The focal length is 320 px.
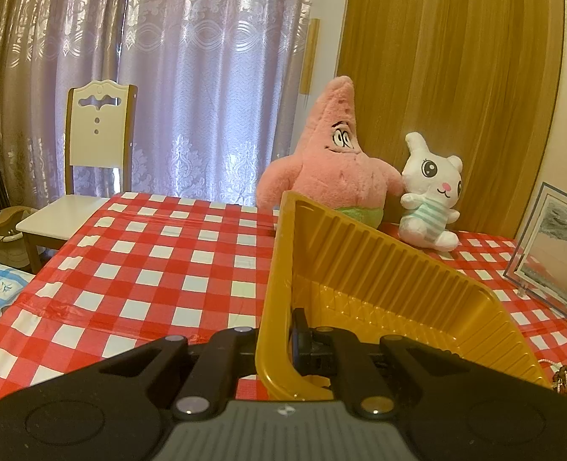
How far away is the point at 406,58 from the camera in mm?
436

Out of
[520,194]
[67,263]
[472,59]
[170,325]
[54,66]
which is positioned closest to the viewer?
[170,325]

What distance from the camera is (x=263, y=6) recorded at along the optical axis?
104.8 cm

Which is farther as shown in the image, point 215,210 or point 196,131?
point 196,131

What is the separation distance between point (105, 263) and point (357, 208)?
0.327m

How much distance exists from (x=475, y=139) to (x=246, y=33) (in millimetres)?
1016

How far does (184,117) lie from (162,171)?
0.860 feet

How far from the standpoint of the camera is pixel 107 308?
0.884 ft

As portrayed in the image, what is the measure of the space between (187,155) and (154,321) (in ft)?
3.811

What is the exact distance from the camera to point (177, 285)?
1.067 ft

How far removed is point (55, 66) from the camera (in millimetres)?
1056

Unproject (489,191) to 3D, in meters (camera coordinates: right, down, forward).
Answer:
(0.421, -0.083, 0.544)

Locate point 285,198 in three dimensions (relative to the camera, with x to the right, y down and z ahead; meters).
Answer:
(0.002, -0.026, 0.255)

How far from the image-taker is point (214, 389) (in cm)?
6.3

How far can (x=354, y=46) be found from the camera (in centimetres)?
42.9

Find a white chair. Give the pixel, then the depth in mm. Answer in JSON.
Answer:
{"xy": [97, 149], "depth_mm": 1178}

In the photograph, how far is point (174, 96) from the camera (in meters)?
1.194

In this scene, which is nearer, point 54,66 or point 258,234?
point 258,234
